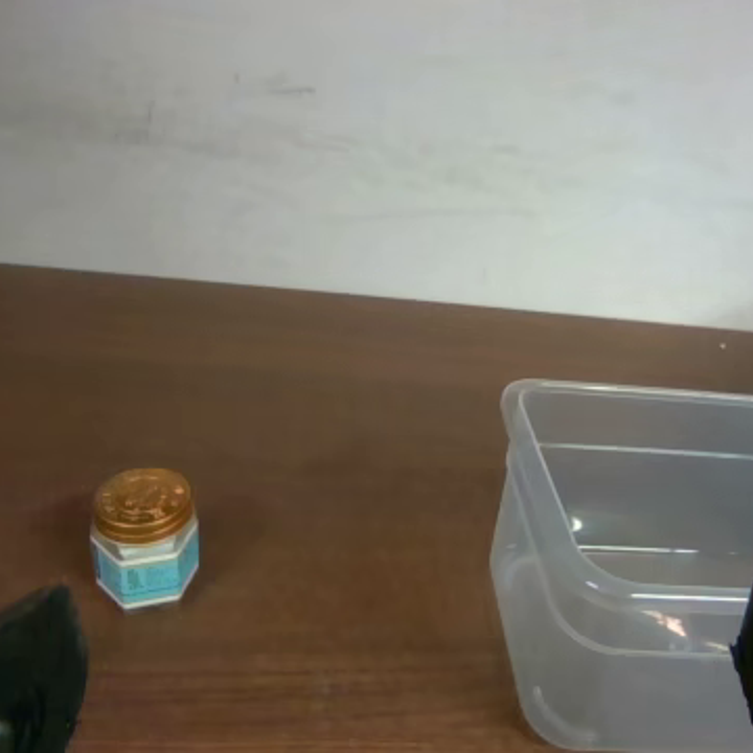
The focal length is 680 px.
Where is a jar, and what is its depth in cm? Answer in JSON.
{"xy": [145, 521], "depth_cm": 27.6}
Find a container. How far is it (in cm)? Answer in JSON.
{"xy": [682, 492], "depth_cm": 35.0}
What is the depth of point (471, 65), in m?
0.545
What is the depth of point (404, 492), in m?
0.393
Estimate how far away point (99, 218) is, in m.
0.575
